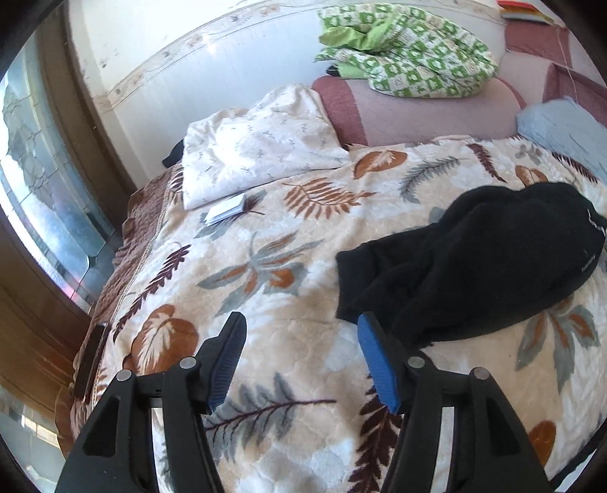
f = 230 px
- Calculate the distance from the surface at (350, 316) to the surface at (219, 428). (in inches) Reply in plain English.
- Measured point to point, the surface at (350, 316) and the surface at (219, 428) are 6in apart.
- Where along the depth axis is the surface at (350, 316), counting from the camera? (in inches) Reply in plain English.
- The surface at (350, 316) appears at a camera distance of 8in.
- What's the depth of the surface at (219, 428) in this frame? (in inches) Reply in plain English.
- In camera coordinates, the surface at (219, 428) has a depth of 6in.
